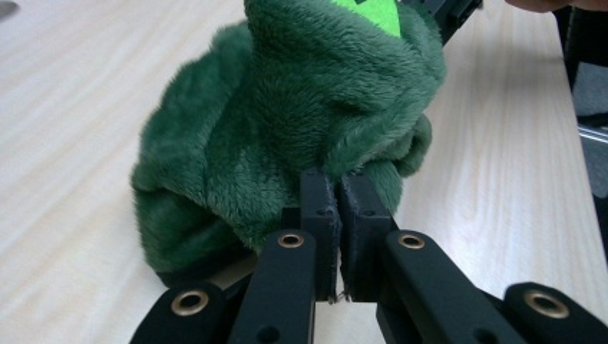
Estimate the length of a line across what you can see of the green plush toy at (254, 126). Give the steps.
Real size ≈ 12.2 cm
Endpoints: (137, 164), (444, 65)
Apparent size = √((444 − 137)² + (164 − 65)²) = 323 px
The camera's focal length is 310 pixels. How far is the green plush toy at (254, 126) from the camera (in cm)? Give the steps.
Distance from the camera = focal length × real size ÷ apparent size = 310 × 12.2 ÷ 323 = 11.7 cm
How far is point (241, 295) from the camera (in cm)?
6.6
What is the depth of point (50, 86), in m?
0.235
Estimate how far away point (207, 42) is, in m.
0.276
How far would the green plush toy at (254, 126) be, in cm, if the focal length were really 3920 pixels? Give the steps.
Distance from the camera = focal length × real size ÷ apparent size = 3920 × 12.2 ÷ 323 = 148.1 cm
